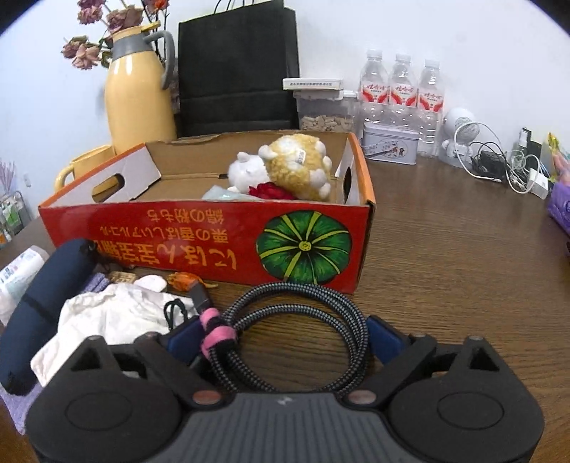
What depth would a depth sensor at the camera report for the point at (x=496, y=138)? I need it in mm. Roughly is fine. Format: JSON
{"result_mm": 400}
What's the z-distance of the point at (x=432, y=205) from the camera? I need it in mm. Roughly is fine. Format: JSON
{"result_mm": 304}
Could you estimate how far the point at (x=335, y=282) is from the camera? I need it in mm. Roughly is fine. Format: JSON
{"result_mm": 178}
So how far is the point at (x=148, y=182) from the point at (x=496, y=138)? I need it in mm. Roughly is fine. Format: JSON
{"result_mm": 700}
